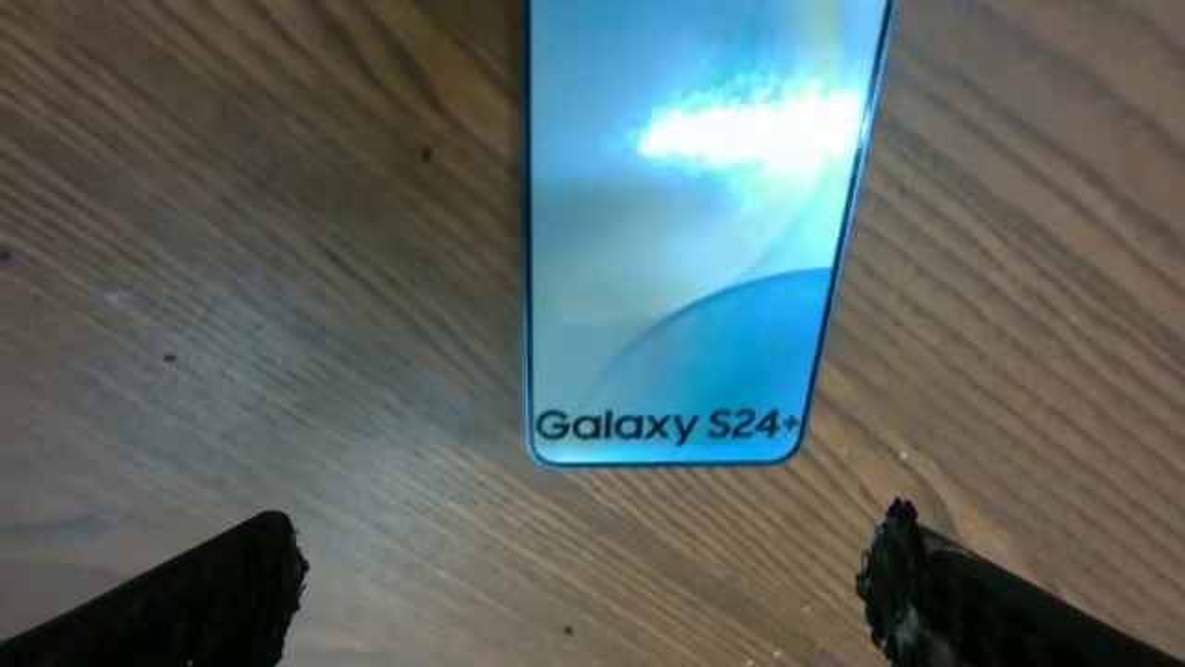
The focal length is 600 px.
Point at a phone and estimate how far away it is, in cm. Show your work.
Pixel: (697, 223)
Edges: (524, 234), (848, 234)
Span in pixels = 848 − 524 = 324 px
Real span ≈ 7.4 cm
Distance = focal length × real span / span in pixels = 600 × 7.4 / 324 = 13.7 cm
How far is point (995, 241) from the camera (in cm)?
15.2
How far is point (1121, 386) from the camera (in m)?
0.173
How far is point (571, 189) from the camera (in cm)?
13.1
